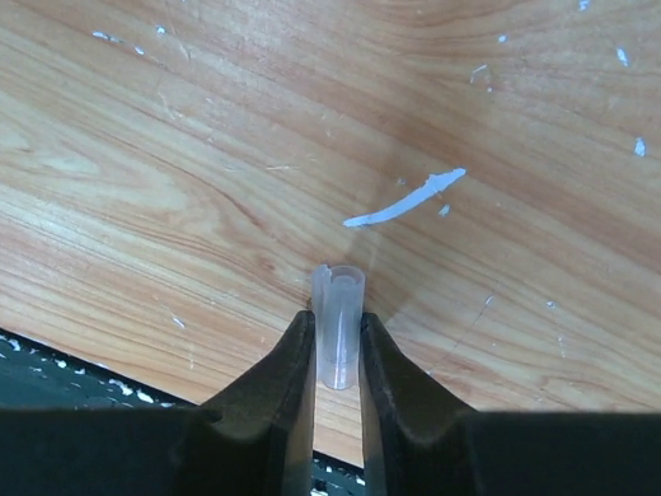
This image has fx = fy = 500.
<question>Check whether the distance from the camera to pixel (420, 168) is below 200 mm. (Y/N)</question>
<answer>Y</answer>
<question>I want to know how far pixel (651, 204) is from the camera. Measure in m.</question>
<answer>about 0.116 m</answer>
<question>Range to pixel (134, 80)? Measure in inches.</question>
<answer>about 4.8 in</answer>
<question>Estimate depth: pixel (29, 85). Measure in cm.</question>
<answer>about 12.7 cm</answer>
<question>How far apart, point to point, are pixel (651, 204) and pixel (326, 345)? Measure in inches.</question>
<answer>about 3.8 in</answer>
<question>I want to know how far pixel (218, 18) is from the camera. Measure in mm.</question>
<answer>about 111 mm</answer>
